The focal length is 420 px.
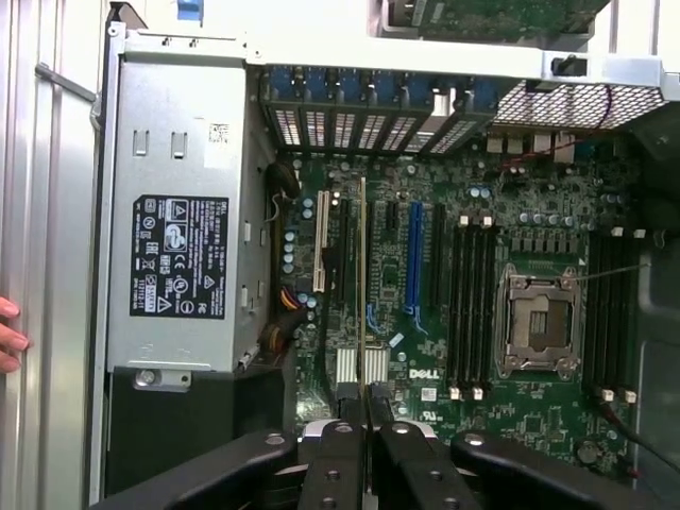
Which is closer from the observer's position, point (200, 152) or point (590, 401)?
point (200, 152)

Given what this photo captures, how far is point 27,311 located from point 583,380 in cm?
50.8

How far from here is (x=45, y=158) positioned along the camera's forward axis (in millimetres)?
376

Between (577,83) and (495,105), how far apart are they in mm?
48

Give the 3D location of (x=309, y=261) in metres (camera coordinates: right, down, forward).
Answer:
(-0.025, 0.001, 0.366)

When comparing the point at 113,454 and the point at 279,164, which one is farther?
the point at 279,164

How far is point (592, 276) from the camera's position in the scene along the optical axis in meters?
0.352

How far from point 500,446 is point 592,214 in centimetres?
34.7

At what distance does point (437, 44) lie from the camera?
8.60 inches

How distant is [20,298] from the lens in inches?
14.90

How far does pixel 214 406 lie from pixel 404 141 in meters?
0.236

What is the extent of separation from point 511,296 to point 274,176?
0.229 meters

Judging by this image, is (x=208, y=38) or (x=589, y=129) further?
(x=589, y=129)

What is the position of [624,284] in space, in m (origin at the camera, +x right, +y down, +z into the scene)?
(0.257, 0.022, 0.373)

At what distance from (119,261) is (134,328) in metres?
0.036

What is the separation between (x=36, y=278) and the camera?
1.243 feet

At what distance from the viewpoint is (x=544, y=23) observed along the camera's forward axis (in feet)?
1.110

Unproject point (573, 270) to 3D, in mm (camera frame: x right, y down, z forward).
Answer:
(211, 9, 374)

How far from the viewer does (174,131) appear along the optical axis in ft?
0.719

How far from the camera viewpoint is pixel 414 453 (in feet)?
0.311

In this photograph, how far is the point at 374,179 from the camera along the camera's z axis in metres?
0.369

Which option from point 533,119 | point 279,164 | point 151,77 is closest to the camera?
point 151,77

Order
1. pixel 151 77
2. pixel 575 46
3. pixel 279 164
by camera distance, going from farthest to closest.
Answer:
1. pixel 575 46
2. pixel 279 164
3. pixel 151 77
